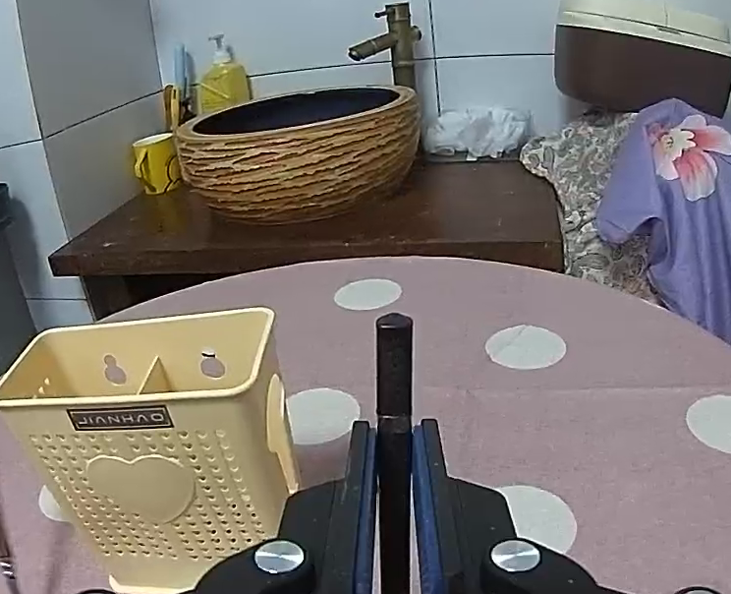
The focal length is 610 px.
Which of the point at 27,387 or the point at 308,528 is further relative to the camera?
the point at 27,387

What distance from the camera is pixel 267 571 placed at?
2.90 inches

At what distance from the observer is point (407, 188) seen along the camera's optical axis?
94.0cm

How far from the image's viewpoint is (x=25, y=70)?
0.82m

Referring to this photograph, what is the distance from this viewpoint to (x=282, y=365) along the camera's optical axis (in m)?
0.54

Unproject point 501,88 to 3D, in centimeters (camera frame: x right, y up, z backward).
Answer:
(25.4, 39.3, -107.0)

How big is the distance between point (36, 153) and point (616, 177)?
88.4 cm

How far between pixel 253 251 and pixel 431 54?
0.55m

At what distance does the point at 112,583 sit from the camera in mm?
325

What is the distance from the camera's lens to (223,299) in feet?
2.20

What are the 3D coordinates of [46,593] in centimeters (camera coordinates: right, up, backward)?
(-21.0, -19.3, -32.0)

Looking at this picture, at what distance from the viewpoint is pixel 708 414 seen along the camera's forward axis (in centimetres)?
39.1

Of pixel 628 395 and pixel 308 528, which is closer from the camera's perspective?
pixel 308 528

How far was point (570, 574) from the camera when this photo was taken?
70 mm

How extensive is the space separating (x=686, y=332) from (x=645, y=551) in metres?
0.25

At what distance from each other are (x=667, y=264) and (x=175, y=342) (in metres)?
0.55

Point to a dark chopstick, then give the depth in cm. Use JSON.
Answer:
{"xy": [393, 368], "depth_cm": 11.4}

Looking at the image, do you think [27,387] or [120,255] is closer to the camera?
[27,387]
